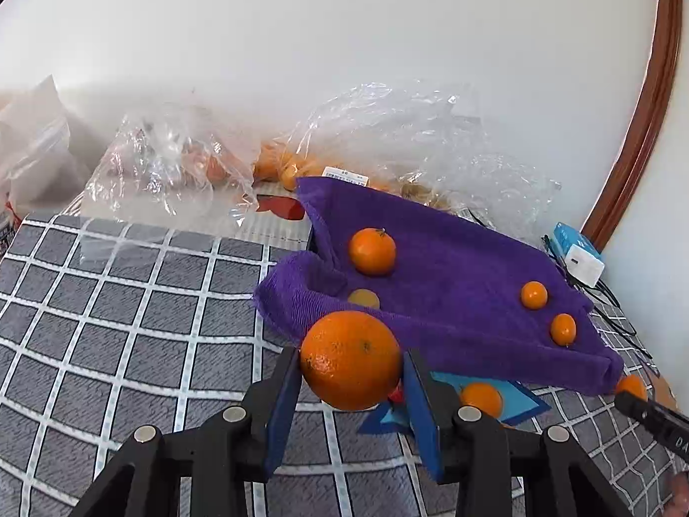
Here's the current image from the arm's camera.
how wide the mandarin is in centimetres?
4.1
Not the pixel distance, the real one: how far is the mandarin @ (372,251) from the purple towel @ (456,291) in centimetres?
9.9
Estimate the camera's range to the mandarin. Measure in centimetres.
25.4
